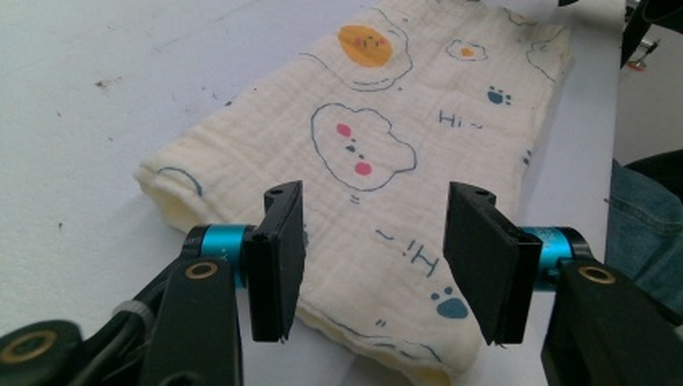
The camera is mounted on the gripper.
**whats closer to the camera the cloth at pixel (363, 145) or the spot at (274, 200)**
The spot at (274, 200).

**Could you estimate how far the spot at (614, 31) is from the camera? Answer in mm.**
~322 mm.

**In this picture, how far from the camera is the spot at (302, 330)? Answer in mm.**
~124 mm.

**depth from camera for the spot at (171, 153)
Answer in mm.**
~131 mm.

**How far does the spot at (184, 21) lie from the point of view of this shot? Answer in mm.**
~233 mm.

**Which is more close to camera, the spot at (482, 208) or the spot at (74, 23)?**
The spot at (482, 208).

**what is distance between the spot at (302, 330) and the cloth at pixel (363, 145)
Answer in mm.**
~95 mm.

